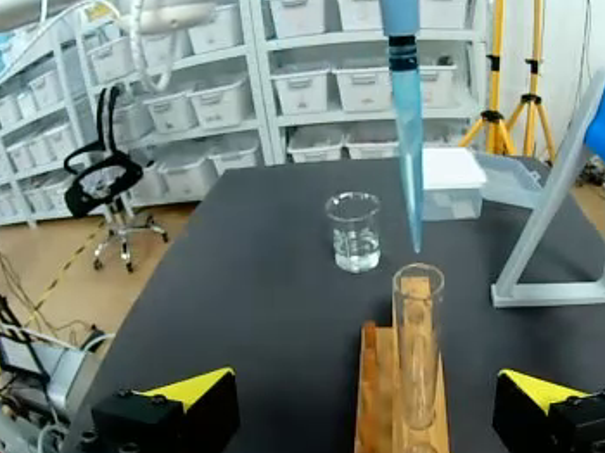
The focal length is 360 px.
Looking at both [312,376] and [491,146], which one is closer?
[312,376]

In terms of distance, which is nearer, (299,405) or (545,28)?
(299,405)

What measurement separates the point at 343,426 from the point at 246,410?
95mm

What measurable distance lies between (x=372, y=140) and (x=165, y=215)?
143.9cm

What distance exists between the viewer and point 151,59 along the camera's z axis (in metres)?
1.816

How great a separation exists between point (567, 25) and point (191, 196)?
2.675 meters

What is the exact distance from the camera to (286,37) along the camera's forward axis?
1668mm

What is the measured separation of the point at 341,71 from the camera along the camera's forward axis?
165.9 centimetres

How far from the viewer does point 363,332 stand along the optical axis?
0.354m

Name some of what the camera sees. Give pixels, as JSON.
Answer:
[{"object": "test tube", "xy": [413, 351]}]

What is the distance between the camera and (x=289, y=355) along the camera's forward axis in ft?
1.202

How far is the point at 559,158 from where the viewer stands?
0.271 meters

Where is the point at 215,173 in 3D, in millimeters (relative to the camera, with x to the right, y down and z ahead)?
(-547, -326, 2215)

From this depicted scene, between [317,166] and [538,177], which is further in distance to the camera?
[317,166]

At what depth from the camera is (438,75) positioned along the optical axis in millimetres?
1583

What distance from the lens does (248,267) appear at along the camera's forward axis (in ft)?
1.659

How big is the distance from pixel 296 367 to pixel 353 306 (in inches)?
3.94

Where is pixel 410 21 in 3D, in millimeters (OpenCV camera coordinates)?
(25, -52, 79)
